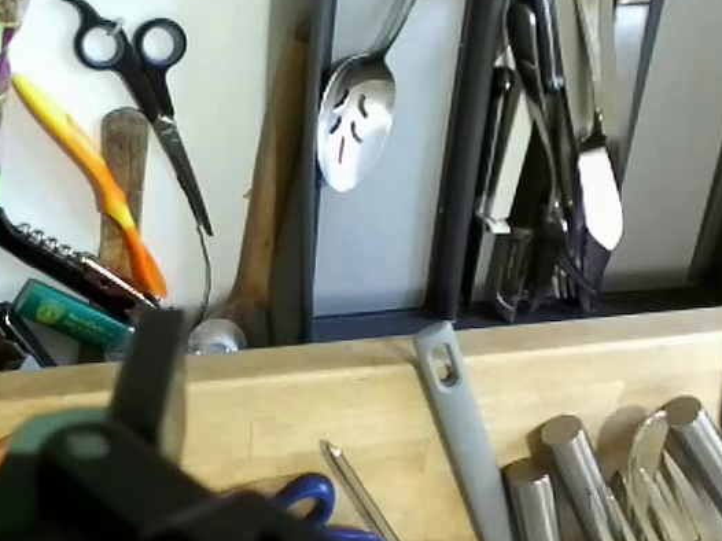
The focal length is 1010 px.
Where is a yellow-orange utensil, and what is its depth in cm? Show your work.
Position in the image: (55, 120)
Endpoints: (31, 79), (165, 288)
Size in the image = sqrt((165 - 31)^2 + (288 - 79)^2) = 248 px
Real size ≈ 15.2 cm
Depth = focal length * real size / size in the image = 1010 * 15.2 / 248 = 61.9 cm
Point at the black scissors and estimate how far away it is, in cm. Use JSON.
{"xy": [140, 65], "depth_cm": 56.9}
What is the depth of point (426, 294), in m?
0.677
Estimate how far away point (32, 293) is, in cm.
61.5
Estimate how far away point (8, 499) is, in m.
0.113
